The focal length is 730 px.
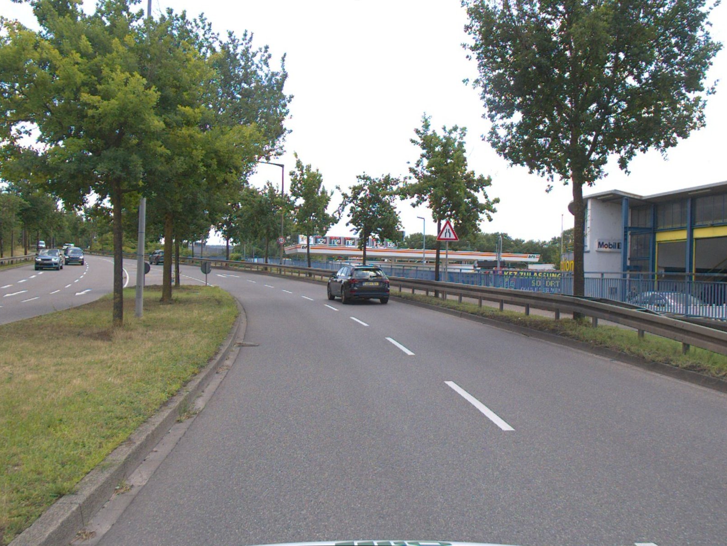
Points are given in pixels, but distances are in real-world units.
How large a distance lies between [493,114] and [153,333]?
30.2 feet

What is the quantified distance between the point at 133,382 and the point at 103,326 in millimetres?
8091

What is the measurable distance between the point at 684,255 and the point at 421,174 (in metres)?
20.3

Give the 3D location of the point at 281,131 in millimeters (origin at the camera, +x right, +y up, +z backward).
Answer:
(-2792, 4588, -24881)

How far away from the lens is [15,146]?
15406mm

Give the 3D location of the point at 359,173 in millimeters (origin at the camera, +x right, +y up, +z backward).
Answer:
(-245, 5166, -40032)

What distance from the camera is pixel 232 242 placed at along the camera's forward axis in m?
78.3

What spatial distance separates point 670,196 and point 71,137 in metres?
31.7

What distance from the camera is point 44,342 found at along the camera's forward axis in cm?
1334

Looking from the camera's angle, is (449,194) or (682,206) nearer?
(449,194)

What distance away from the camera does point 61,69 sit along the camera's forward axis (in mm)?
13031

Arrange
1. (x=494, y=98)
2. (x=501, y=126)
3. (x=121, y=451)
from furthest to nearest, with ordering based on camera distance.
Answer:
(x=501, y=126) > (x=494, y=98) > (x=121, y=451)

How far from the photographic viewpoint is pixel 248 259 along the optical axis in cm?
7884

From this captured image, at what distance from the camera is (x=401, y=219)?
39688mm

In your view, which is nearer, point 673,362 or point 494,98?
point 673,362

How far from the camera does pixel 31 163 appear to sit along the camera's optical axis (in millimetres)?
12907

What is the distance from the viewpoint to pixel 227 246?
75.2 m

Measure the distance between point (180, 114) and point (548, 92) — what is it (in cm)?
789

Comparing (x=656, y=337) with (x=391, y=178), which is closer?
(x=656, y=337)

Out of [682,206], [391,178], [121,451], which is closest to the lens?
[121,451]

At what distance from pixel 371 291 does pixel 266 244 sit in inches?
1496

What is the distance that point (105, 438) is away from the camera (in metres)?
5.82

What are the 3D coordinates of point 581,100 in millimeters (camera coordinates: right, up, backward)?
(4596, 3452, -15501)
